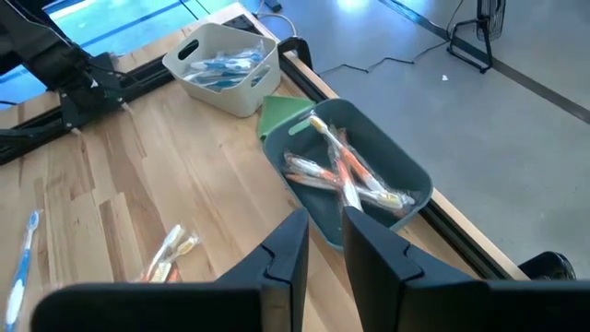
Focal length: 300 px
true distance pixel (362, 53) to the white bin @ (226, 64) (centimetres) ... 156
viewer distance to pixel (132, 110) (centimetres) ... 61
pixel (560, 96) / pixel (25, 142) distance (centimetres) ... 208
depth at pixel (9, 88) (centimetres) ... 84
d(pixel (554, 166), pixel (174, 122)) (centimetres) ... 153
